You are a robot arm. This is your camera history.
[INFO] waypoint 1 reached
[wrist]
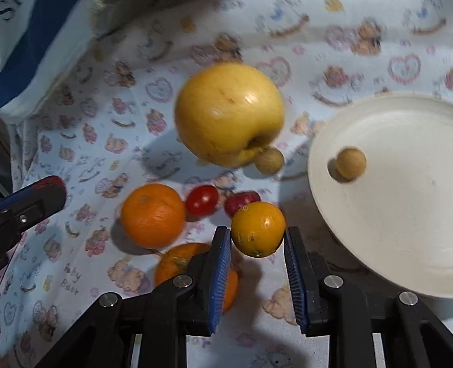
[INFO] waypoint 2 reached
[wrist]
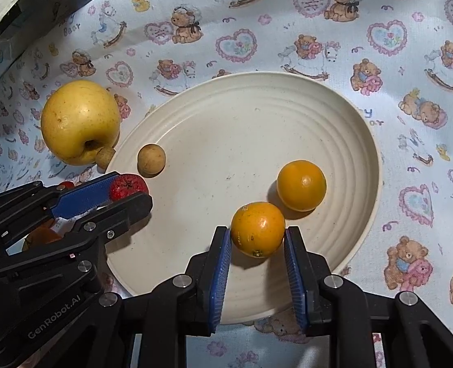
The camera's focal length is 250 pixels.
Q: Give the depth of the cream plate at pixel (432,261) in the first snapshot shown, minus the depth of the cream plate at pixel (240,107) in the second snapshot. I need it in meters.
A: -0.10 meters
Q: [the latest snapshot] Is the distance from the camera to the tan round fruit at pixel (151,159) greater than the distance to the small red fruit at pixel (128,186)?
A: yes
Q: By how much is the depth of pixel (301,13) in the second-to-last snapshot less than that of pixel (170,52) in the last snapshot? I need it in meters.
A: 0.04 meters
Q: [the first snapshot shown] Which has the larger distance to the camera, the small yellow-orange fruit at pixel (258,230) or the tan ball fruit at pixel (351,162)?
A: the tan ball fruit
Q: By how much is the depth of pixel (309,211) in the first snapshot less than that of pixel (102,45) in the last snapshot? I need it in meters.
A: 0.03 meters
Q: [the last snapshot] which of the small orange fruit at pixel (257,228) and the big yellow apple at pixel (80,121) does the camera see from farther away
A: the big yellow apple
